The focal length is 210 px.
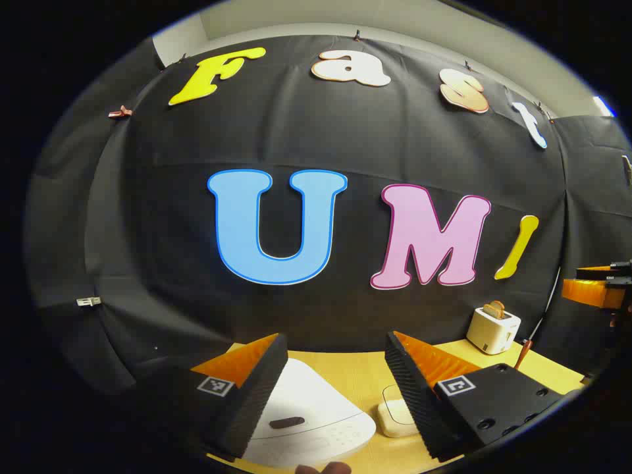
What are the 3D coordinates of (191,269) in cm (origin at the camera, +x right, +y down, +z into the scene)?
(-35.0, 9.9, 51.1)

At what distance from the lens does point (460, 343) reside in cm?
56.3

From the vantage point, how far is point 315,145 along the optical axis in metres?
0.450

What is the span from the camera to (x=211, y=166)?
45.2cm

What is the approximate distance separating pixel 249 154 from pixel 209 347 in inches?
28.60

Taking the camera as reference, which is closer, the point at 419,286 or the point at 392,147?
the point at 392,147

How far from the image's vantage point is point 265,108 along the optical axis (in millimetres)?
430

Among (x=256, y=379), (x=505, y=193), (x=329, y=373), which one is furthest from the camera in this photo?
(x=329, y=373)

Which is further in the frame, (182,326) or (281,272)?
(182,326)

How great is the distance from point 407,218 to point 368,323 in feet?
1.205

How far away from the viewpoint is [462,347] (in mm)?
527

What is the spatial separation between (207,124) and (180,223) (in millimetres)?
307

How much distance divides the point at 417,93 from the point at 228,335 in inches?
40.76

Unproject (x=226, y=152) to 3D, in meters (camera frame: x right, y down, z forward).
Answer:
(-0.223, -0.235, 0.447)

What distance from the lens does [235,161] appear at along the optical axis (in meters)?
0.453

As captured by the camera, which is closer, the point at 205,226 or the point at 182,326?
the point at 205,226

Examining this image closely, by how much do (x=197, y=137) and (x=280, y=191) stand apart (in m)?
0.295

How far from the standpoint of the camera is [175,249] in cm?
49.5

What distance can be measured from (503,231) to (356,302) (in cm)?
49.9

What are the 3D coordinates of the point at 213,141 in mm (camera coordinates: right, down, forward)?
(-265, -275, 439)

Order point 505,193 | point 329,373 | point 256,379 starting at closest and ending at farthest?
point 256,379
point 505,193
point 329,373

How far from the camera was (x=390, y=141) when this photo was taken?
44.2 cm

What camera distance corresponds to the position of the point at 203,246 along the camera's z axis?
1.617ft
